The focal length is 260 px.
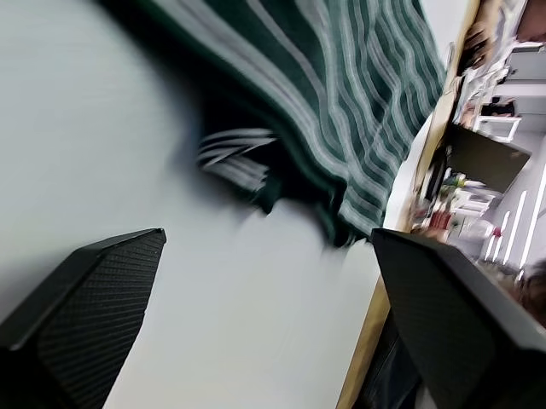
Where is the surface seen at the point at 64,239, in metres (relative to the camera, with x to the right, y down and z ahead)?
(-0.065, 0.006, 0.082)

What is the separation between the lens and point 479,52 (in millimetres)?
616

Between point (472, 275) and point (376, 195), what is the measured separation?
239 mm

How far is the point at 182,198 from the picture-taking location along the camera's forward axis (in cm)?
10.5

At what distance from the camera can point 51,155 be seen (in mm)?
74

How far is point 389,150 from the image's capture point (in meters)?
0.282

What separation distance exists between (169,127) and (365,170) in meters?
0.204

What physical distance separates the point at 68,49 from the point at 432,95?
0.401 m

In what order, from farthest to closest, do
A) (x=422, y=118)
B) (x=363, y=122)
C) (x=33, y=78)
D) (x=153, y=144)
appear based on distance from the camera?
1. (x=422, y=118)
2. (x=363, y=122)
3. (x=153, y=144)
4. (x=33, y=78)

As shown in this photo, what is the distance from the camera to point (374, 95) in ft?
0.742

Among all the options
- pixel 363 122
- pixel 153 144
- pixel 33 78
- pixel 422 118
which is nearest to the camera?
pixel 33 78

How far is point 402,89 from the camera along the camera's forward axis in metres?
0.263

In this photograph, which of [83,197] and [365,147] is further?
[365,147]

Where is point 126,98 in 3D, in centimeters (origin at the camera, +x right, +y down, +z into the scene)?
(-4.6, -3.9, 8.4)

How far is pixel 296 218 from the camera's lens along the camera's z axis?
0.605ft

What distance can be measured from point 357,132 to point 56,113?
0.636 ft

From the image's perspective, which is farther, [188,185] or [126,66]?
[188,185]

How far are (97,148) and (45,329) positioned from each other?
0.180 feet

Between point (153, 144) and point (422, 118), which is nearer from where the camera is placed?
point (153, 144)

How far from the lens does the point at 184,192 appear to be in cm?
10.6

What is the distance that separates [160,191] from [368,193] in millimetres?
226

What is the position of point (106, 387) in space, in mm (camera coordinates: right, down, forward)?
(-44, 45, 69)

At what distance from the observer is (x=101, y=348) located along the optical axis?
0.066 meters
